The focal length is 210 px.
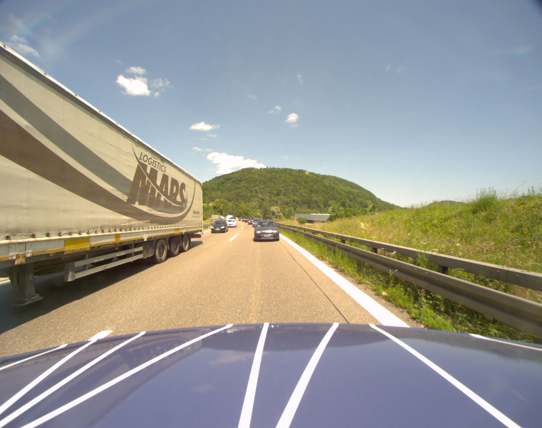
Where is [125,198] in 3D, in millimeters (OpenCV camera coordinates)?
(-3887, -396, 5420)

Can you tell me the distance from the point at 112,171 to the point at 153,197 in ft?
6.54

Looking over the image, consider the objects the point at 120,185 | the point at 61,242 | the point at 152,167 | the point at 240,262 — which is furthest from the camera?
the point at 240,262

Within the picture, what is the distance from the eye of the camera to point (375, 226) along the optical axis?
12258mm

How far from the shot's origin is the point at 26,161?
3.10 meters

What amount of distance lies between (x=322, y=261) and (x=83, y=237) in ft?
21.5

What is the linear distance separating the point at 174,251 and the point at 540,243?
1200cm

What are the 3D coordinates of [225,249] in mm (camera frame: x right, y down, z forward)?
(-2519, 1972, 11231)

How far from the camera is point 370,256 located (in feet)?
17.3

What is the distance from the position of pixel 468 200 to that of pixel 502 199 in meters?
1.52

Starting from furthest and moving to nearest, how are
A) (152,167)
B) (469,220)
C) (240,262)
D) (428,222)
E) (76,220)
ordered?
(428,222) → (469,220) → (240,262) → (152,167) → (76,220)

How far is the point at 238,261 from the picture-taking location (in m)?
7.95

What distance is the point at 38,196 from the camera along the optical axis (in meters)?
3.22

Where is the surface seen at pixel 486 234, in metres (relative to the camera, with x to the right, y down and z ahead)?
(7.77, 0.76, 7.59)

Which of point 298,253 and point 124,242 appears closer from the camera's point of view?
point 124,242

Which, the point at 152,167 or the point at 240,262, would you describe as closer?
the point at 152,167

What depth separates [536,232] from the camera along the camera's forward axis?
6.06 meters

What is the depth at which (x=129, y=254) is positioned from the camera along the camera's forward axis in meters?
6.08

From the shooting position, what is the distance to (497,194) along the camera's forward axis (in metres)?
8.57

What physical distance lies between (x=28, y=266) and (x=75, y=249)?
0.89 meters

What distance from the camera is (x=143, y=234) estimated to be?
6.15m

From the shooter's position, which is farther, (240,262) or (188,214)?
(188,214)

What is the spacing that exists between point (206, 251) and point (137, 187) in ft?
18.1
